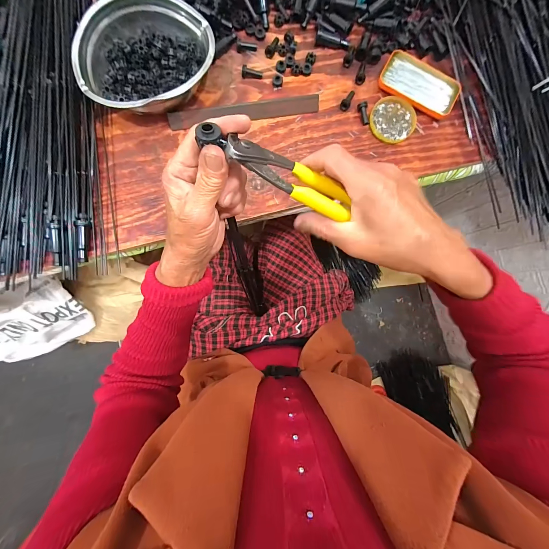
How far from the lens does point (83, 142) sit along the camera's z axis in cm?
42.3

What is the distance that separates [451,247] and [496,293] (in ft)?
0.194

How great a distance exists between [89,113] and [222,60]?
25.1cm

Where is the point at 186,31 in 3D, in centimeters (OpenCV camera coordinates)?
(-15.6, -42.9, 45.0)

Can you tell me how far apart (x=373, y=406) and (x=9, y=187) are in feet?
1.895

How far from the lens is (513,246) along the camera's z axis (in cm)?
78.5

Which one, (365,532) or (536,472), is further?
(536,472)

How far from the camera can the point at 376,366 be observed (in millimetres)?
1185

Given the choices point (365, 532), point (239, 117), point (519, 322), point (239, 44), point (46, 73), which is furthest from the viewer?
point (239, 44)

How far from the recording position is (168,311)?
28.7 centimetres

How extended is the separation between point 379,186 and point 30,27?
585 mm

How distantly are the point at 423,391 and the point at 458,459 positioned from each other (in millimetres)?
1086

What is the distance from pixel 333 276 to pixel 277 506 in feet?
1.682

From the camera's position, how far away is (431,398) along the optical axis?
1044mm

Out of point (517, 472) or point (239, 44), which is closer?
point (517, 472)

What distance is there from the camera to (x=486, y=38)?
1.558 ft

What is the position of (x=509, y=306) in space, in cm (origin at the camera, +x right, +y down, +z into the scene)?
(20.8, 2.8, 22.6)

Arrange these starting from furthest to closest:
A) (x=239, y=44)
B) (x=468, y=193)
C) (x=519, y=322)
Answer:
(x=468, y=193)
(x=239, y=44)
(x=519, y=322)

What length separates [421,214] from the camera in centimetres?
20.0

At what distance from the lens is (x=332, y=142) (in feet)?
1.544

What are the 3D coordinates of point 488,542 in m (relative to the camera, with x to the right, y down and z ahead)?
(0.115, 0.144, 0.137)

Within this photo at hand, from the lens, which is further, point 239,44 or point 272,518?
point 239,44

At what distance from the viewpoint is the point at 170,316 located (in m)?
0.295
